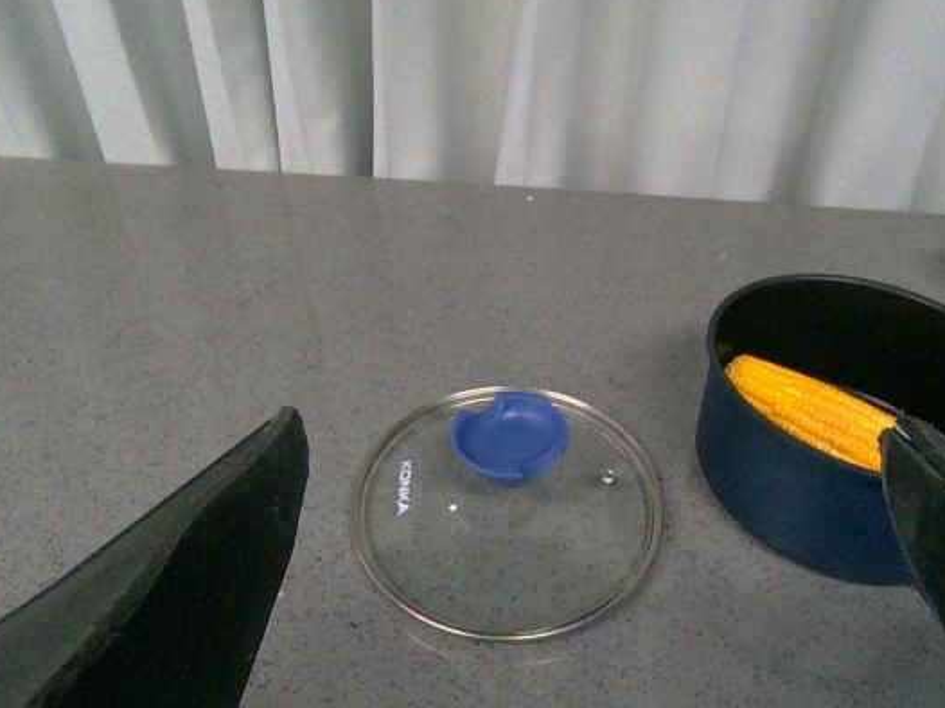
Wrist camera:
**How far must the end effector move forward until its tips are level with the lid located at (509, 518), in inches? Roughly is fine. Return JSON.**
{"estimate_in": 8}

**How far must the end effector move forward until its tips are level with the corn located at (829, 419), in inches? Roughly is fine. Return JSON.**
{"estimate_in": 8}

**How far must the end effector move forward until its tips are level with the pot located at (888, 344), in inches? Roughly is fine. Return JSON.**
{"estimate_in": 11}

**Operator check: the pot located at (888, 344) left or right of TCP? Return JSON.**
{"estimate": "right"}

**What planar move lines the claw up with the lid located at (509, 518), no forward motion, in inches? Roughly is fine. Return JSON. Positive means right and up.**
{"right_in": -1, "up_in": -9}

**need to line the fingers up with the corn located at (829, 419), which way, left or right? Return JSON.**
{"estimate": "right"}

